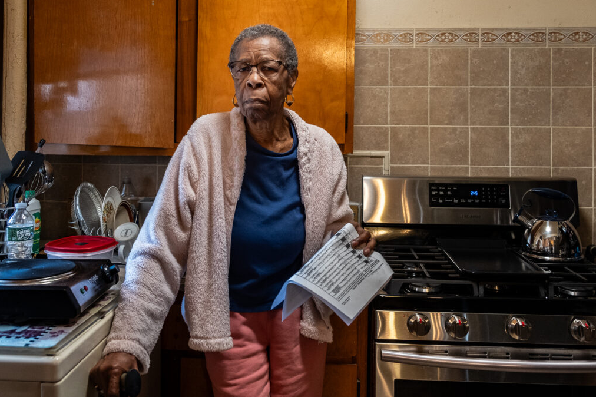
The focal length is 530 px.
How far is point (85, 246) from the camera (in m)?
1.539
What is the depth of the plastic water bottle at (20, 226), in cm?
138.9
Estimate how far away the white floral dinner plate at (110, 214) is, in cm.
192.0
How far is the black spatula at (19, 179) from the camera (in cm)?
141.2
